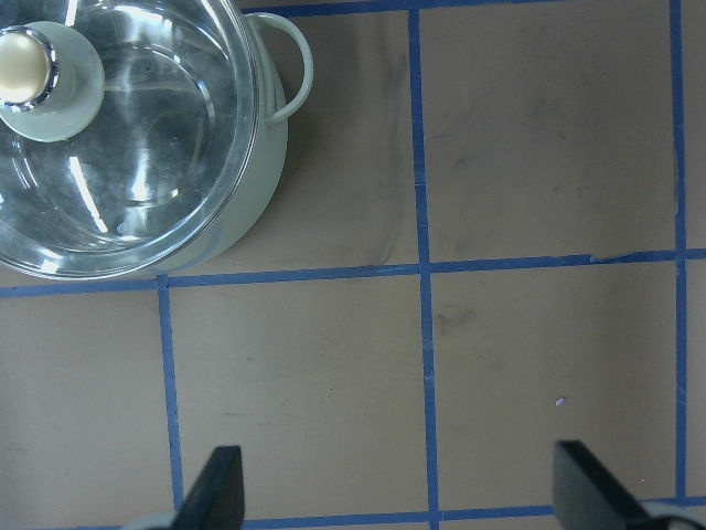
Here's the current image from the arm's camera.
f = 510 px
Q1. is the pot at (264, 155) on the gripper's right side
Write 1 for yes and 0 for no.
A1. 0

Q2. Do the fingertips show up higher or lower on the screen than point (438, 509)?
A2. The fingertips are higher in the image.

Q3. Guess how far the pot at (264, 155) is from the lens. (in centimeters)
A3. The depth is 36.6 cm.

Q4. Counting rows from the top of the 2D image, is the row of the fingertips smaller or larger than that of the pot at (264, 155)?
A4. The row number is larger for the fingertips.

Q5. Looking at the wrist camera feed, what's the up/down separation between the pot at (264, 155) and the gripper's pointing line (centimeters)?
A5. Estimate: 11.8 cm up.

